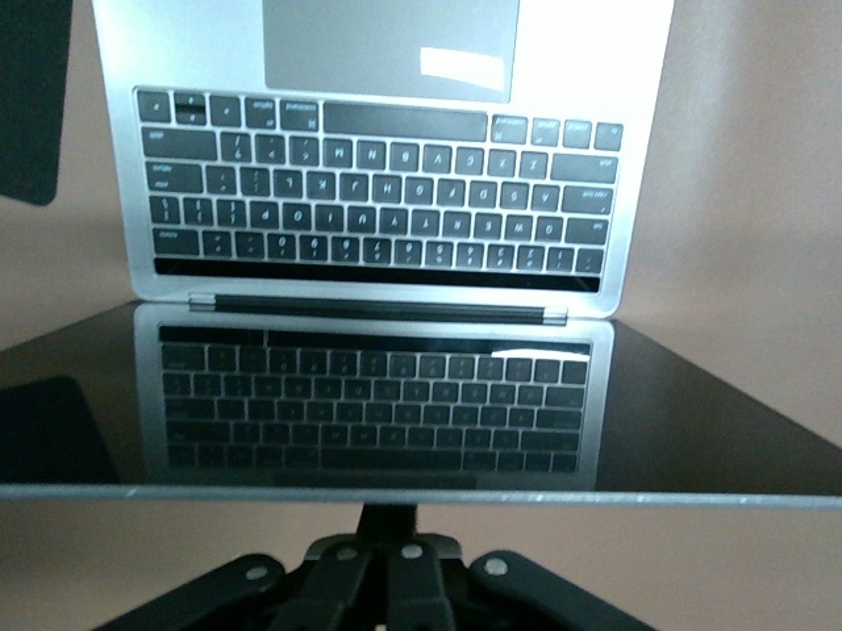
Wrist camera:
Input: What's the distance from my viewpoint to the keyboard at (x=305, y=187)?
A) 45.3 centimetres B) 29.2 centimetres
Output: B) 29.2 centimetres
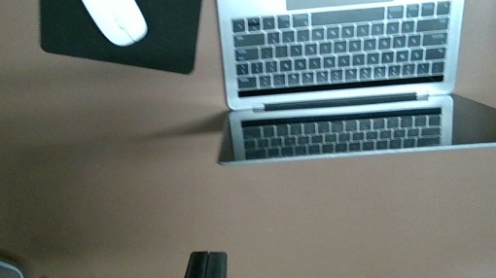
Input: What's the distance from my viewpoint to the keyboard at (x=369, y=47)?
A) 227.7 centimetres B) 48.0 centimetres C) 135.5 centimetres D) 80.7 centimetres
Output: B) 48.0 centimetres
